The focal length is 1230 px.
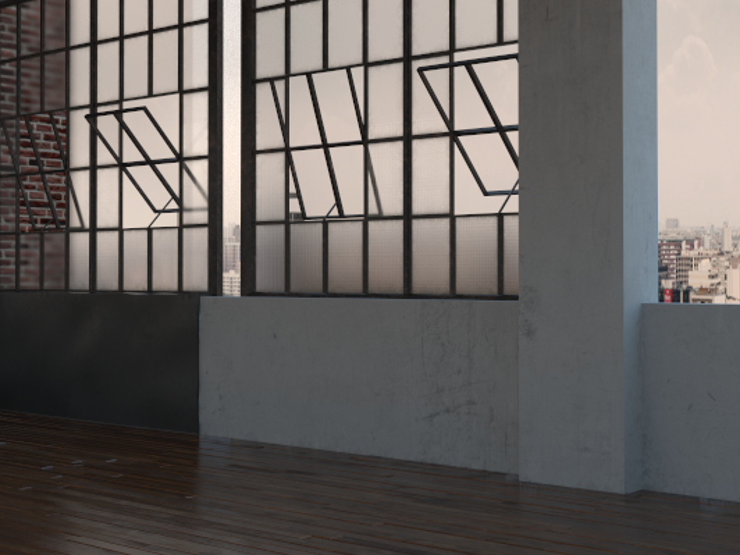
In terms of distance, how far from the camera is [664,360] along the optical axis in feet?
19.5

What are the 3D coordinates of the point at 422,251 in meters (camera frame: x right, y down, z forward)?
(0.29, -0.15, 6.97)

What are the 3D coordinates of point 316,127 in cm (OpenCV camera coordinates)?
(-32, -90, 740)

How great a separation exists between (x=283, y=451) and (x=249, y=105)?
2201 millimetres

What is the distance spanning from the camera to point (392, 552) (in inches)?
179

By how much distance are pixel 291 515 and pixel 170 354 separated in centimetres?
300

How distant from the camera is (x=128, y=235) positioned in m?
8.52

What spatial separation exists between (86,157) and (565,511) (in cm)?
483

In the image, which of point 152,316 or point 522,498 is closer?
point 522,498

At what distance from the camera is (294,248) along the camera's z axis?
7569 mm

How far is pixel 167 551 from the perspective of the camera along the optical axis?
4.49m

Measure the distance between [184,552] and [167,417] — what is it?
3.61 metres

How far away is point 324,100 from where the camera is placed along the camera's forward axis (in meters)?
7.29

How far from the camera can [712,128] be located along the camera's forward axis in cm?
3432

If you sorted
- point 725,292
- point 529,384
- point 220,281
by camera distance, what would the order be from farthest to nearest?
1. point 725,292
2. point 220,281
3. point 529,384

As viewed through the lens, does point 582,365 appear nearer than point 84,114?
Yes

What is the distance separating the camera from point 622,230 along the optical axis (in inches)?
231

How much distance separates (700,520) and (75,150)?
214 inches

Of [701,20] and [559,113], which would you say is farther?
[701,20]

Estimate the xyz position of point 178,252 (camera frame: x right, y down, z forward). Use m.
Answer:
(-1.28, -0.17, 8.19)

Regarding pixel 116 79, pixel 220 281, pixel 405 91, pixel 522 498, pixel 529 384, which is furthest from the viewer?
pixel 116 79

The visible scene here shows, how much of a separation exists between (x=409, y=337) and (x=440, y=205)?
2.47 feet

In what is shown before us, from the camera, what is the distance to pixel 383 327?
6963 millimetres
